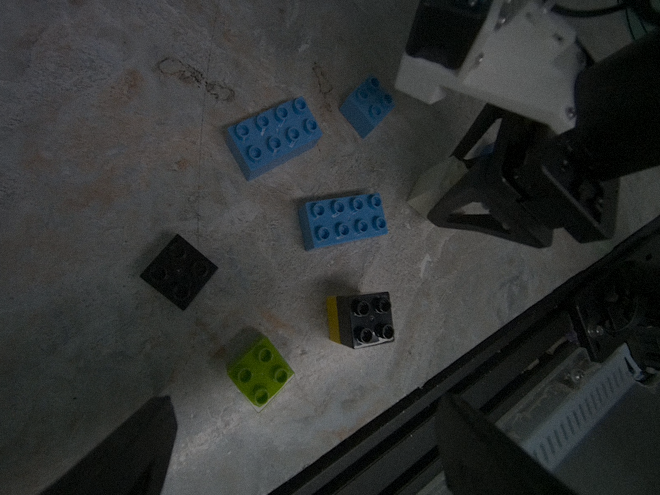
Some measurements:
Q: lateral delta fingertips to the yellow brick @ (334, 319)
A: right 22 mm
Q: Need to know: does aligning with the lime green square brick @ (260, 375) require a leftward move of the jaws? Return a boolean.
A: true
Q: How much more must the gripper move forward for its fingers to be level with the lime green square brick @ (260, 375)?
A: 60 mm
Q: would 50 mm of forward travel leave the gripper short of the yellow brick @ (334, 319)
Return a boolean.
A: true
